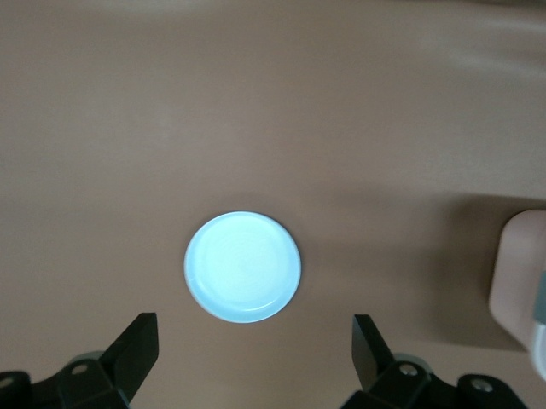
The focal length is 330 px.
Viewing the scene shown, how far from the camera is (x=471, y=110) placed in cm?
50.9

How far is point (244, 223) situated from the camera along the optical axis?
538 millimetres

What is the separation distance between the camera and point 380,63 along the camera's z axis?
0.51 m

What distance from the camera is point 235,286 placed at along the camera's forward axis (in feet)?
1.81

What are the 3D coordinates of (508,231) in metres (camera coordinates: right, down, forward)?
(0.359, 0.036, 0.507)

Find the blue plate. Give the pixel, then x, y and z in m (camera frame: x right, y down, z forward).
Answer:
(243, 267), at (-0.053, 0.098, 0.547)

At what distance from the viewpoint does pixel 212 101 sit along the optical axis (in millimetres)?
522

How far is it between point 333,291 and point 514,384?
0.35 m

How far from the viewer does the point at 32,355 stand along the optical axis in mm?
583

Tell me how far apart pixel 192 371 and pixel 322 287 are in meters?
0.27

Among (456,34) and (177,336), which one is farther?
(177,336)

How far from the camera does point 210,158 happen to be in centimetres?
53.2

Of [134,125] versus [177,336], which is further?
[177,336]

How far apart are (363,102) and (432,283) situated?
31.6 centimetres

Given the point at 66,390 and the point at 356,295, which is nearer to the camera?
the point at 66,390

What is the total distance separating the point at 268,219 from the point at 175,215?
0.15 m

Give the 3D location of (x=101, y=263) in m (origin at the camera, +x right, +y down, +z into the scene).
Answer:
(-0.297, 0.095, 0.559)

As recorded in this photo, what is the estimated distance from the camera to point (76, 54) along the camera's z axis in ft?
1.71
